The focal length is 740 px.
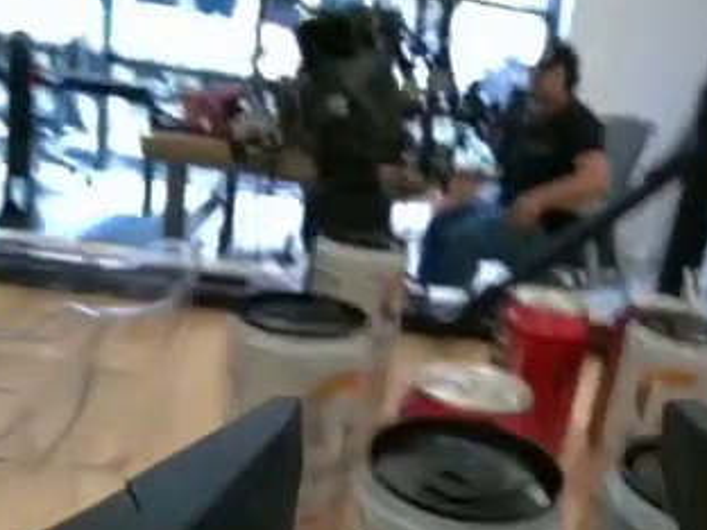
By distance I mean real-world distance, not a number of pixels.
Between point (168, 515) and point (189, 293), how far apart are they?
67.1 centimetres

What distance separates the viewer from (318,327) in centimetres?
28.1

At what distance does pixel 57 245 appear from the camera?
2.555 feet

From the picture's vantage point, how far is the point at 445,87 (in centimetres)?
57.3

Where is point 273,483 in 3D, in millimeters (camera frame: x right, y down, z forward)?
(-10, 27, 90)

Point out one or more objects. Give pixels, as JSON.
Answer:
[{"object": "seated person", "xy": [533, 150]}]

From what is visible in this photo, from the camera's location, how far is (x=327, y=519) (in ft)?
1.010

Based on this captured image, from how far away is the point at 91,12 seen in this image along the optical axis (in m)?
3.414

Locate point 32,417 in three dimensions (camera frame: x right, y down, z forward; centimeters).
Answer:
(-19.9, 9.6, 47.0)

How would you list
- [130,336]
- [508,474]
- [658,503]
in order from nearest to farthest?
[658,503], [508,474], [130,336]

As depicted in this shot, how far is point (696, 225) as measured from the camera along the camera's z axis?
730mm

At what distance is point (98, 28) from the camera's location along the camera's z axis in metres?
3.440

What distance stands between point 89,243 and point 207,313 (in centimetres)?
20.5

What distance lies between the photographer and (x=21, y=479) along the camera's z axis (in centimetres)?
40.9

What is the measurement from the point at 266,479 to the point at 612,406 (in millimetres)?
315

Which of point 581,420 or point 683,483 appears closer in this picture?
point 683,483

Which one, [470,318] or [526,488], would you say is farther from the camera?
[470,318]

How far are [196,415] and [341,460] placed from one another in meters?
0.226
